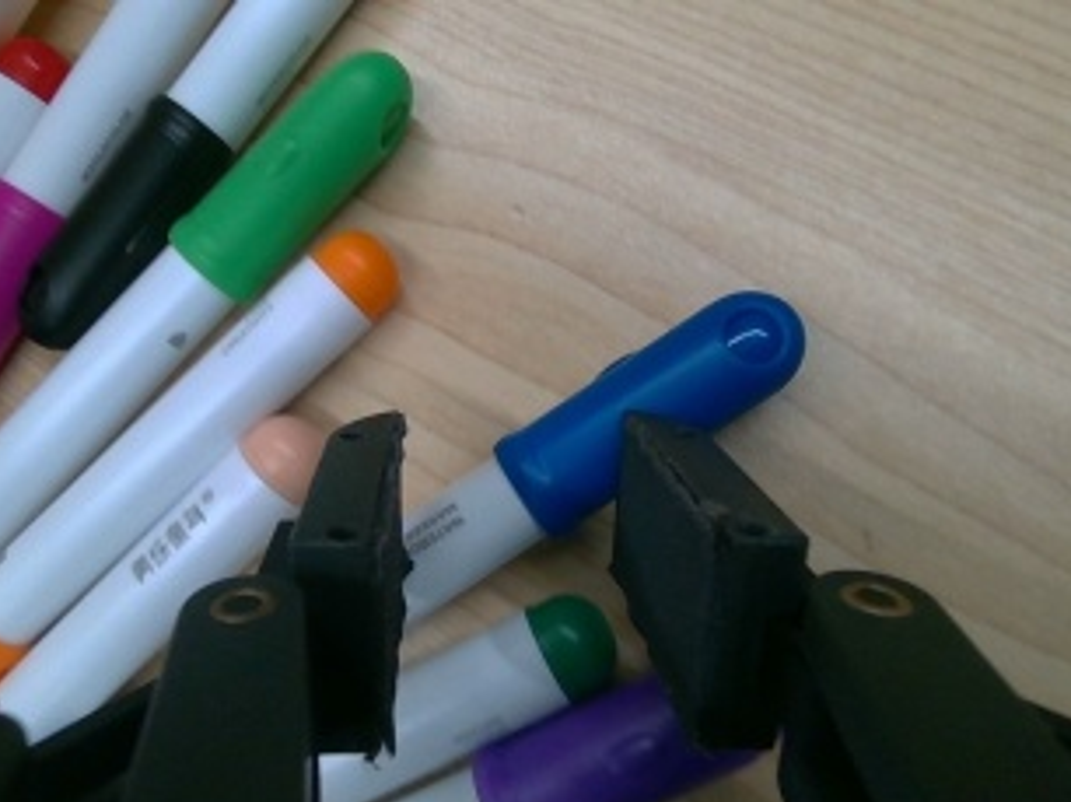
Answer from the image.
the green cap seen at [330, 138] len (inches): 1.8
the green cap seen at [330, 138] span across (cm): 1.6
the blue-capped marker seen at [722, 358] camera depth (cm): 10.7
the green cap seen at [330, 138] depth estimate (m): 0.122
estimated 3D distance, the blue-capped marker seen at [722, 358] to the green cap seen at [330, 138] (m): 0.070
